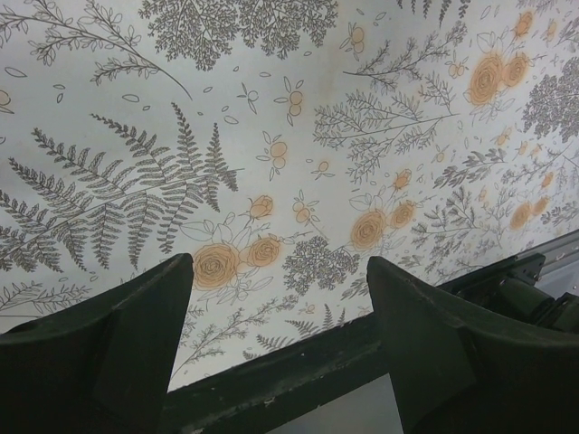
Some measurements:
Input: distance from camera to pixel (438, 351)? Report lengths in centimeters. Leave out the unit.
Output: 8.2
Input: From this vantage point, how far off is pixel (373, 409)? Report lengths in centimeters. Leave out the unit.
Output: 48.9
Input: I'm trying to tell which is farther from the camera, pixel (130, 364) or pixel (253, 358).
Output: pixel (253, 358)
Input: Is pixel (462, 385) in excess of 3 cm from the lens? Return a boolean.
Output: True
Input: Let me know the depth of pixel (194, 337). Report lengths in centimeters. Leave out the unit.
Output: 28.6
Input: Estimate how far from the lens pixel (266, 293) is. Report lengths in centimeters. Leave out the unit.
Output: 30.3
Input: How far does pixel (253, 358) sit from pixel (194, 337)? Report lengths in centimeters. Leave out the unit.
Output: 7.2
